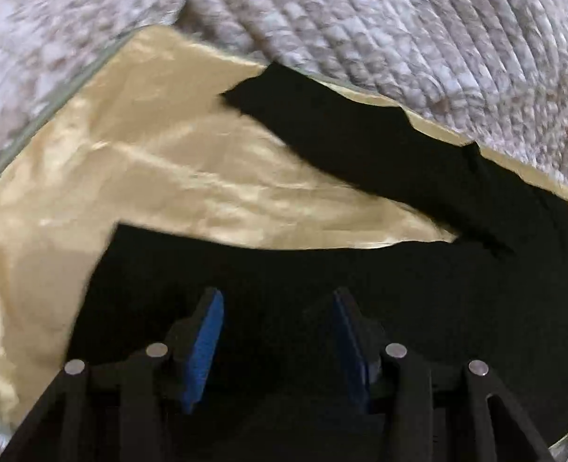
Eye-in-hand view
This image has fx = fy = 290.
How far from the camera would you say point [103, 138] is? ~19.9cm
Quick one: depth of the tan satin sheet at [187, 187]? ~20.4cm
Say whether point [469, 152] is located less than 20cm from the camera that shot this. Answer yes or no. no
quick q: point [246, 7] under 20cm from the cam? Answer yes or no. no
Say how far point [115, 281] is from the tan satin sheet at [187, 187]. ~8.9cm
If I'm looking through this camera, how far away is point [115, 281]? ~14.5cm
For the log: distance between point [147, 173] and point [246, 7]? ~29.9cm
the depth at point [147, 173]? ~19.8cm
